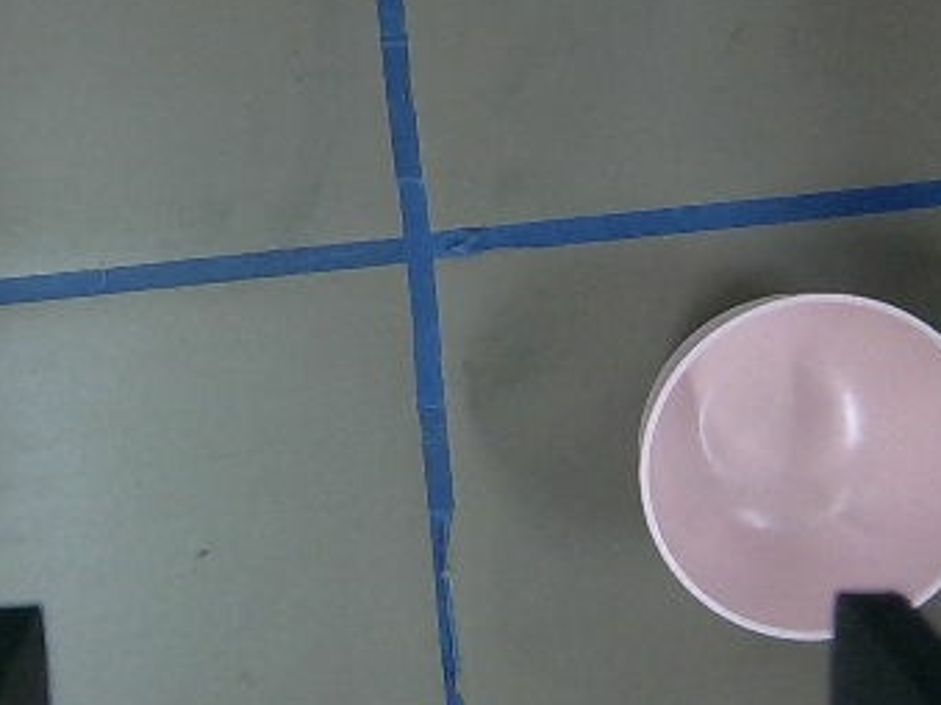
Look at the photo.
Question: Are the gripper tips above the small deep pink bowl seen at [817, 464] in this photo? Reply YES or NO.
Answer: NO.

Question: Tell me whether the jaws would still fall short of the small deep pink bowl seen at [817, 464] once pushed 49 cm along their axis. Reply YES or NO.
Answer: NO

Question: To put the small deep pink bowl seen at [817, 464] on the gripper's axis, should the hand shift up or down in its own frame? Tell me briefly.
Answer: It's down.

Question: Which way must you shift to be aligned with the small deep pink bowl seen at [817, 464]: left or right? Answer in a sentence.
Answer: In this image, the small deep pink bowl seen at [817, 464] sits on the gripper's right.

